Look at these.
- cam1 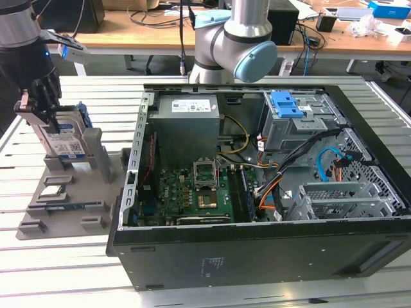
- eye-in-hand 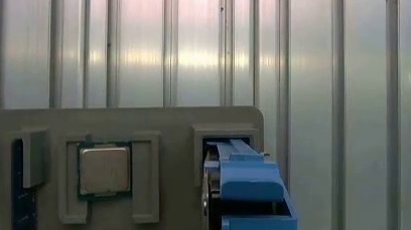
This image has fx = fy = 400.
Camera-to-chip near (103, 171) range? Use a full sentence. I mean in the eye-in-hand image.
The distance between the lens and the chip near (103, 171) is 10 in.

